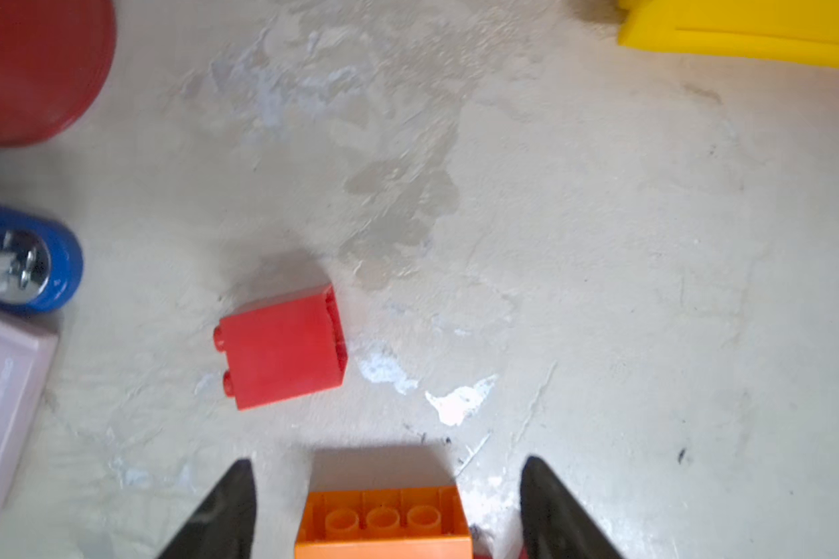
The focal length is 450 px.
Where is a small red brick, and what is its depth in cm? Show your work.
Location: (281, 347)
Edge pixels: (270, 303), (294, 398)
Size in the image = sqrt((294 - 270)^2 + (398 - 303)^2) = 98 px
Real size: about 3.3 cm
Depth = focal length * real size / size in the image = 450 * 3.3 / 98 = 15.2 cm
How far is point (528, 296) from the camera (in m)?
0.191
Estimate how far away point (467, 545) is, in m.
0.160
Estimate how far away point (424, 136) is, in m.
0.192
